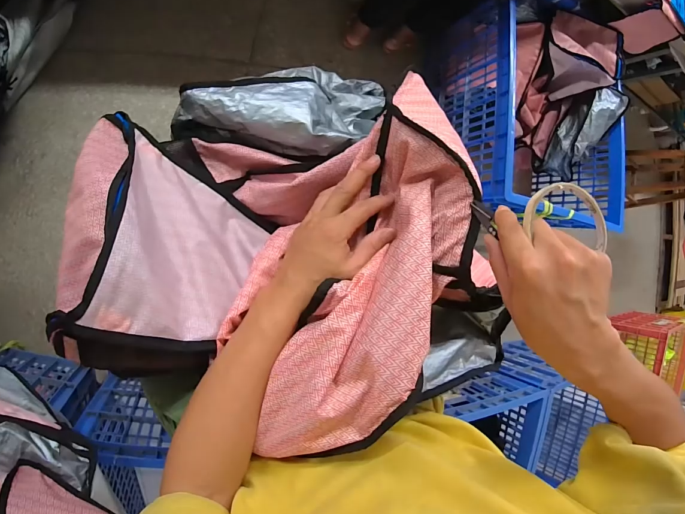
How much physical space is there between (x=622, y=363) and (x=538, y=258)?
0.394 ft

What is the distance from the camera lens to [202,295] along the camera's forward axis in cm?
38.1

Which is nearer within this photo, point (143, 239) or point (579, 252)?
point (579, 252)

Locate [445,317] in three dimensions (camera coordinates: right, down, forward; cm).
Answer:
(12.8, 7.7, 44.6)

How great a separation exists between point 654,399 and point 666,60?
222.0cm

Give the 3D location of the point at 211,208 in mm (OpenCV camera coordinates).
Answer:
(-168, -59, 443)

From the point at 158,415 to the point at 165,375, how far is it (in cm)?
7.5

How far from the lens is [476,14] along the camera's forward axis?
2.988 ft

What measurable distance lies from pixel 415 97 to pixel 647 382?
40.3 cm

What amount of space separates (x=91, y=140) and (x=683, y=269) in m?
3.221

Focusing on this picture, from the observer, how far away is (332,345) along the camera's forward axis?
1.077ft

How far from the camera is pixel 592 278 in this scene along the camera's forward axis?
0.221 m

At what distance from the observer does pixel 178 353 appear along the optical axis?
0.360 metres

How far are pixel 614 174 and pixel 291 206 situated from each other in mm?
1126

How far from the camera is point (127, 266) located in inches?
11.95

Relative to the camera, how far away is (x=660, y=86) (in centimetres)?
131.8

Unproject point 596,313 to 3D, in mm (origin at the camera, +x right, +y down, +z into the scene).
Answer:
(186, 46, 223)

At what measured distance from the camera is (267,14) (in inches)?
39.91

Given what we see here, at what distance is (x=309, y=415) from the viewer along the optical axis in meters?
0.307
